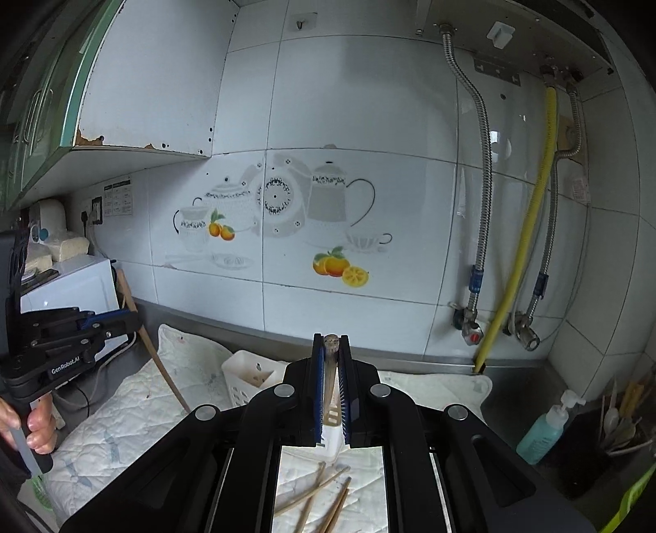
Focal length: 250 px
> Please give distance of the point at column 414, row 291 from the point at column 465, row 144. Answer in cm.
27.7 cm
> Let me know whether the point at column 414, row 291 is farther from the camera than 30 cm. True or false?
true
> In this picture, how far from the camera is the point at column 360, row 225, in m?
It's 0.416 m away.
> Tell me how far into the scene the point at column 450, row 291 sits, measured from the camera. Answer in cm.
Roughly 41.6 cm.
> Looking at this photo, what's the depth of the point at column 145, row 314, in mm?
Around 578 mm.
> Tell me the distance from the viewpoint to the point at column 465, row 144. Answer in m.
Estimated at 0.335 m.
